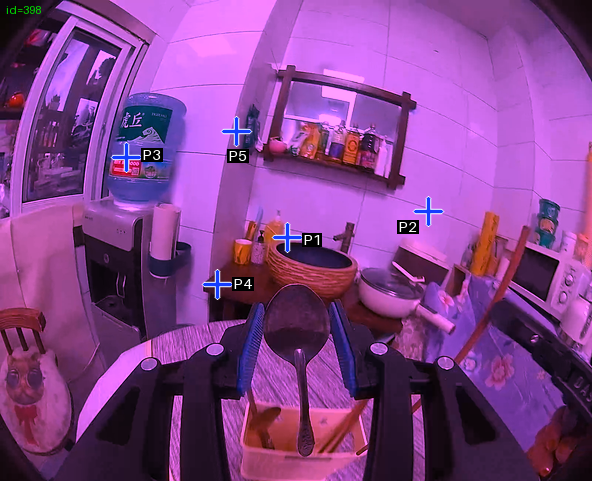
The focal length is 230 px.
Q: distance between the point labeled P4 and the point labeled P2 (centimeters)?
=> 113.9 cm
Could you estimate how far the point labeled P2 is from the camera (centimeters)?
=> 111.4 cm
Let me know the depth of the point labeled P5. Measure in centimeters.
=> 76.9 cm
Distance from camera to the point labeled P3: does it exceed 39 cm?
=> yes
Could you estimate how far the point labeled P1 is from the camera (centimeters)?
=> 120.9 cm
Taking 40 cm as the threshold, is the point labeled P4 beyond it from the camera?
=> yes
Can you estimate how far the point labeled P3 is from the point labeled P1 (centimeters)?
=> 87.2 cm
